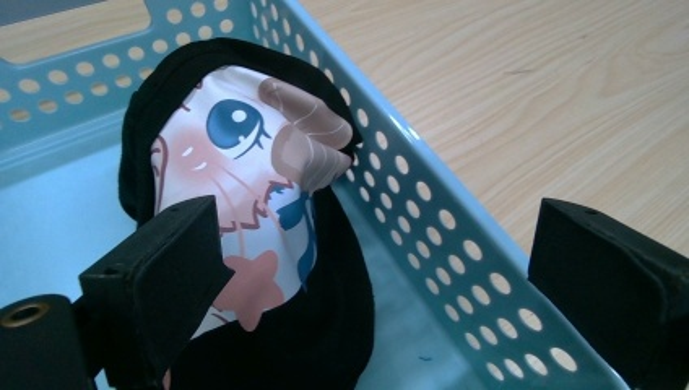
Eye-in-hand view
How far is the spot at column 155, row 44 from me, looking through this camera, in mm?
225 mm
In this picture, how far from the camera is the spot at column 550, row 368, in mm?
125 mm
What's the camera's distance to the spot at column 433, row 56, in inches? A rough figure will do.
12 in
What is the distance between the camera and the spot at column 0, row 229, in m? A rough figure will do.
0.20 m
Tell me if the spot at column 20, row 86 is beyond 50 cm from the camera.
no
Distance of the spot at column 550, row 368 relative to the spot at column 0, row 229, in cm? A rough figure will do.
28 cm
